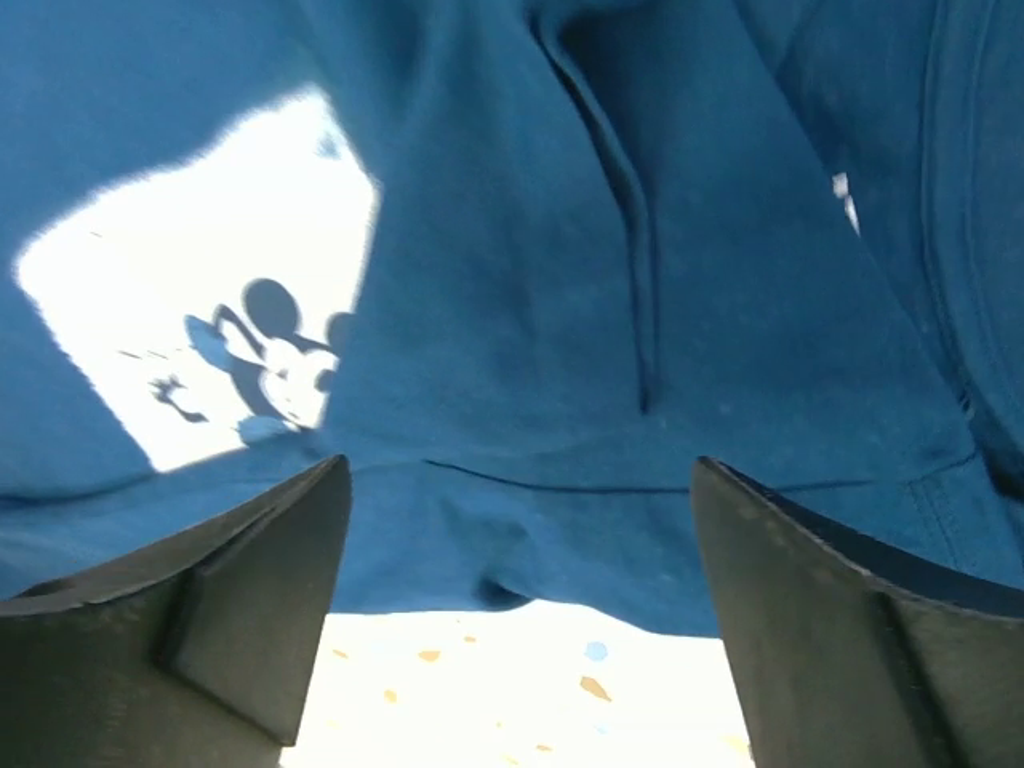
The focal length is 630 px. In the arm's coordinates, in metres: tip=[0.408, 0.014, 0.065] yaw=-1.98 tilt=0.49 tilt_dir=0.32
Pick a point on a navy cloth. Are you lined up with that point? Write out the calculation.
Navy cloth: at (624, 284)
Spot straight below the gripper: (575, 378)
Error right in the image ~ 0.012 m
Error up in the image ~ 0.032 m
Image right, in the arm's axes = (cos(yaw), sin(yaw)) = (cos(-1.98), sin(-1.98)) = (-0.398, -0.917)
Image up, in the arm's axes = (-sin(yaw), cos(yaw)) = (0.917, -0.398)
Move = error right * image right + error up * image up = 0.012 * (-0.398, -0.917) + 0.032 * (0.917, -0.398) = (0.025, -0.024) m
Goal = tip + move = (0.408, 0.014) + (0.025, -0.024) = (0.433, -0.010) m
Distance to move = sqrt(0.025**2 + (-0.024)**2) = 0.035 m
Lined up (within 0.02 m)? 0.035 >= 0.02, so no
